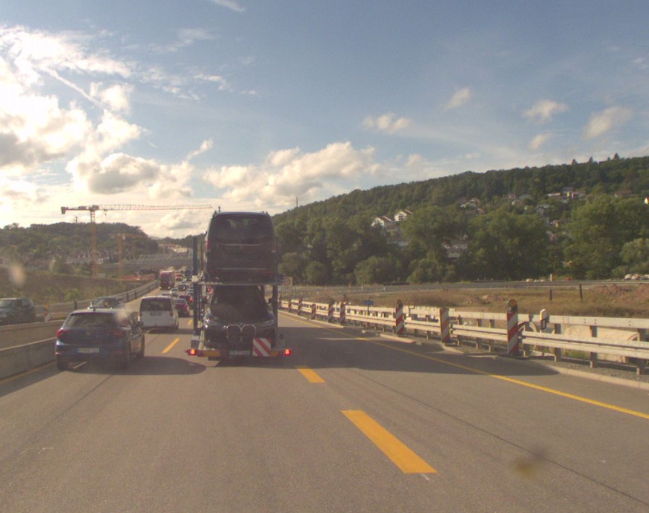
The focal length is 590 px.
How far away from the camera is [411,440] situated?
6.56 m

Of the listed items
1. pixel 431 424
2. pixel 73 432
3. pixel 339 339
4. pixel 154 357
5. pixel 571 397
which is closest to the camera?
pixel 73 432

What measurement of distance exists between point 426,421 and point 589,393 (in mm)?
4021

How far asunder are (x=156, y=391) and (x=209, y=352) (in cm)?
401

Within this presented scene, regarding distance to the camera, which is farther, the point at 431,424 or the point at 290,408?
the point at 290,408

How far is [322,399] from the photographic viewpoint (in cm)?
918

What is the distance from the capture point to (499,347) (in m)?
18.9

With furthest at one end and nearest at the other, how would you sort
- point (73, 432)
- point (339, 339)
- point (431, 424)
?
point (339, 339)
point (431, 424)
point (73, 432)

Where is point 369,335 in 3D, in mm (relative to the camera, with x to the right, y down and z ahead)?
(1713, 3357, 25830)

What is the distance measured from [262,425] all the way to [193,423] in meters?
0.89

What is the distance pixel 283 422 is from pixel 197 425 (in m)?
1.08

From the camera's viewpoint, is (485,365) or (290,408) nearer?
(290,408)

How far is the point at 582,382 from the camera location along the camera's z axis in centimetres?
1168

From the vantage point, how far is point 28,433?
638 centimetres

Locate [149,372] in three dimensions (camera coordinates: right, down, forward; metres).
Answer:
(-3.95, 2.54, 12.55)

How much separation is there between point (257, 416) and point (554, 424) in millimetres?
3621

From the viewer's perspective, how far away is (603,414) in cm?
846

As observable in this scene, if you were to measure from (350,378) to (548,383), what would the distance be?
3.52m

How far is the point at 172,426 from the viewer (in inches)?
275

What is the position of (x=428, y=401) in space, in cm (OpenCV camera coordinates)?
(150, 218, 924)

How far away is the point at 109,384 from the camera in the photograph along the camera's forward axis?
10613 millimetres

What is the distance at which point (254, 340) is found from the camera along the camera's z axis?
13.5 metres

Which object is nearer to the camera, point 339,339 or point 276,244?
point 276,244
